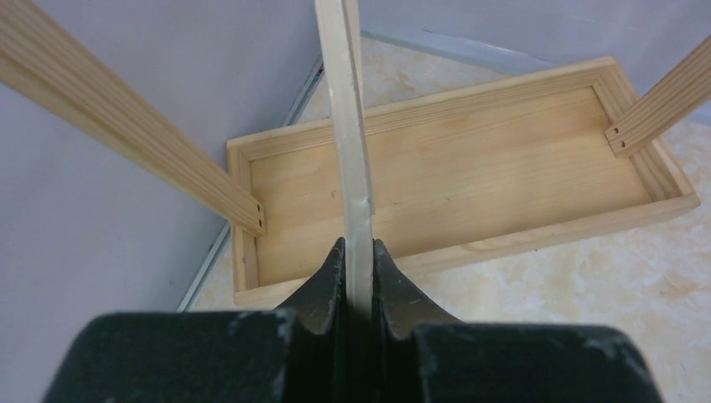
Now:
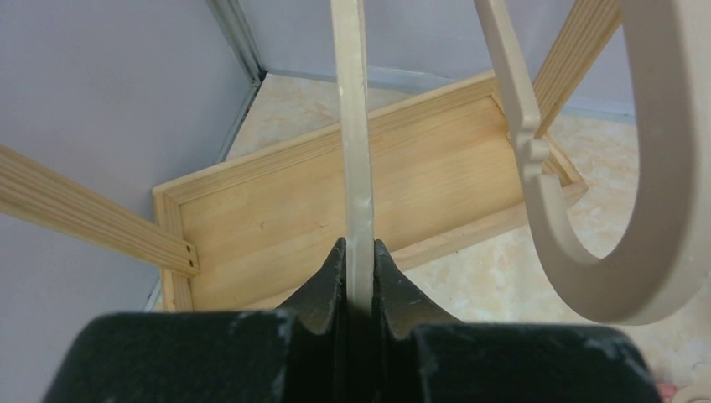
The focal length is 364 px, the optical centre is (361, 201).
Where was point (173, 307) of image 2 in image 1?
[242, 265]
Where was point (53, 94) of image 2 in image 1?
[156, 32]
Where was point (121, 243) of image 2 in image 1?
[210, 198]
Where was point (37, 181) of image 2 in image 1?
[149, 126]
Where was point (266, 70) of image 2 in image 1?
hidden
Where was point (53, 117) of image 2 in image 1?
[153, 57]
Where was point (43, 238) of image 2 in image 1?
[130, 181]
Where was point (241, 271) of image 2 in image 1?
[309, 238]
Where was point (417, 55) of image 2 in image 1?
[517, 32]
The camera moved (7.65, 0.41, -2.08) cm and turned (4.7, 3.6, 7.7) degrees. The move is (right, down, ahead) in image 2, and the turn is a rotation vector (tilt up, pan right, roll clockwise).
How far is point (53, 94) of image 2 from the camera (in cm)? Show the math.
In image 1: (156, 32)
Lens distortion: small
With the camera's turn undone = (156, 32) rotated by (-4.7, -3.6, -7.7) degrees = (113, 91)
Shift in x = 113 - 53 = 60 px
Pixels from centre = 113 - 361 = -248 px
Depth = (focal length * move right - pixels from centre * move ahead) / shift = (364 * 7.65 - (-248) * (-2.08)) / 60 = (2784.6 - 515.84) / 60 = 2268.76 / 60 = 37.8 cm
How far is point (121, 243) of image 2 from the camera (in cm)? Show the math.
In image 1: (210, 198)
Lens distortion: small
With the camera's turn undone = (210, 198) rotated by (-4.7, -3.6, -7.7) degrees = (185, 251)
Shift in x = 185 - 121 = 64 px
Pixels from centre = 185 - 361 = -176 px
Depth = (focal length * move right - pixels from centre * move ahead) / shift = (364 * 7.65 - (-176) * (-2.08)) / 64 = (2784.6 - 366.08) / 64 = 2418.52 / 64 = 37.8 cm
